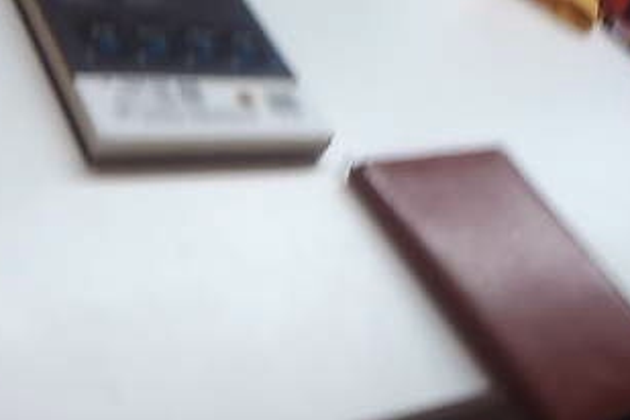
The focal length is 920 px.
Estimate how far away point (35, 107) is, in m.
0.558
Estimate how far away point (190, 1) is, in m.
0.667
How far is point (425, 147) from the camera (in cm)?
70.5
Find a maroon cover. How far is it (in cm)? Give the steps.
Location: (527, 296)
Endpoints: (408, 160), (629, 413)
Size in pixels = √((629 − 408)² + (413 − 160)²) = 336 px
Actual size ≈ 21.3 cm
Distance = focal length × actual size / size in pixels = 920 × 21.3 / 336 = 58.3 cm
